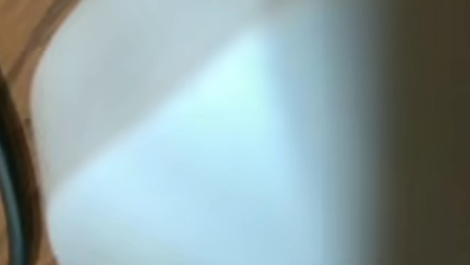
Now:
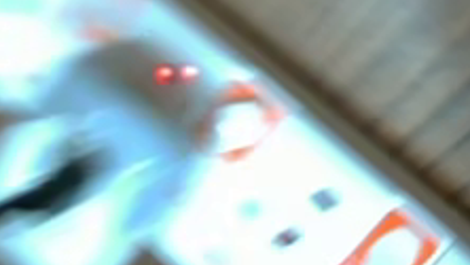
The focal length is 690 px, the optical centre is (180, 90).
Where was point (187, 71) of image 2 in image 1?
out of view
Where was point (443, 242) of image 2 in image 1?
out of view
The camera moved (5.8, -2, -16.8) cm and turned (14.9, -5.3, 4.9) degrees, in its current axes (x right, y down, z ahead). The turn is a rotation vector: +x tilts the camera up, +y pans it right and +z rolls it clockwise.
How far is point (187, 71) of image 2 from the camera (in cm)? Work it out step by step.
Match in image 1: out of view, so can't triangulate
Depth ≈ 19.9 cm
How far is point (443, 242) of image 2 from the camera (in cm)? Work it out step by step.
Match in image 1: out of view, so can't triangulate
Depth ≈ 18.2 cm
